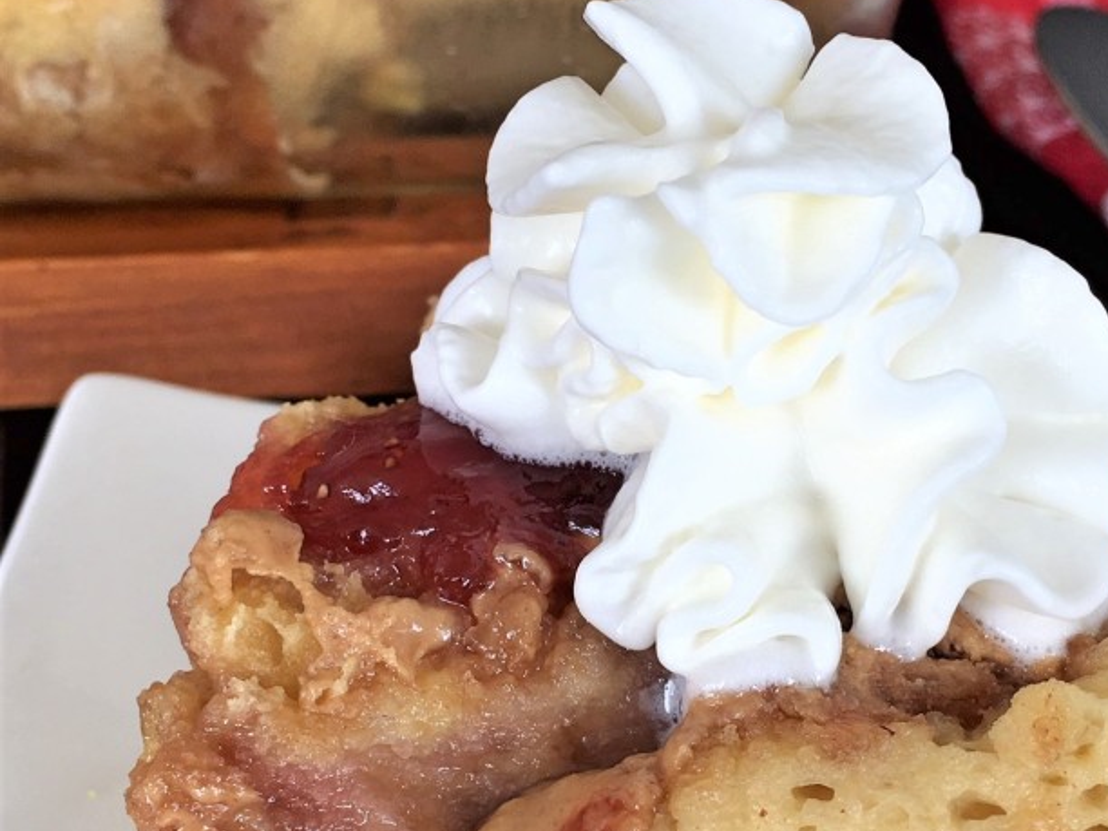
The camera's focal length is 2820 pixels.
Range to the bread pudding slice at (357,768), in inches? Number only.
10.6
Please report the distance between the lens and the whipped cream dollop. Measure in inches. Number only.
10.6
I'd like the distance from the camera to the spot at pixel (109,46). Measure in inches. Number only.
14.4
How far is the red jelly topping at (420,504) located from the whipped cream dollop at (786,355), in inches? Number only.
1.6
